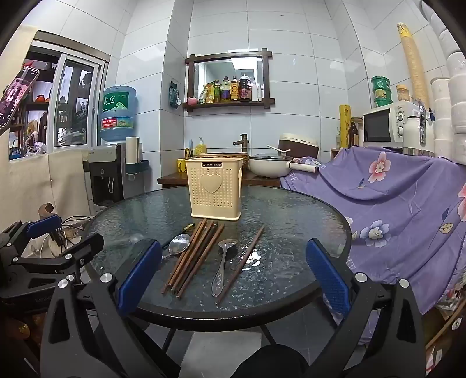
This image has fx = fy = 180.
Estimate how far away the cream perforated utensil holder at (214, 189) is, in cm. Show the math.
Real size ≈ 13.5 cm
Edge pixels: (189, 189), (240, 189)
Size in pixels = 240 - 189 = 51 px
Depth = focal length × real size / size in pixels = 180 × 13.5 / 51 = 47.6 cm
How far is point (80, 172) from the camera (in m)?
0.90
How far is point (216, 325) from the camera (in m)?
0.16
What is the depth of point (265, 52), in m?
1.20
